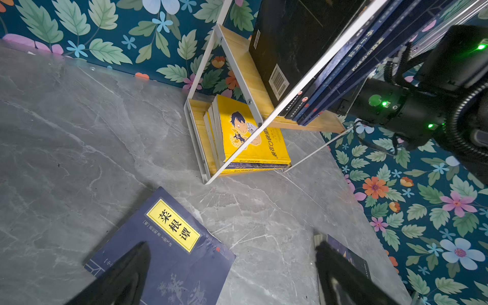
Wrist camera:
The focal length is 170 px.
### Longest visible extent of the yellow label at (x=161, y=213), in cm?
9.1 cm

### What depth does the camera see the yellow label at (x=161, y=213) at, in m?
0.281 m

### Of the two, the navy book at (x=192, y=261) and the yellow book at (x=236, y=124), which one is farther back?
the yellow book

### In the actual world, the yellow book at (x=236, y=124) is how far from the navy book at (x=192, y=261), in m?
0.263 m

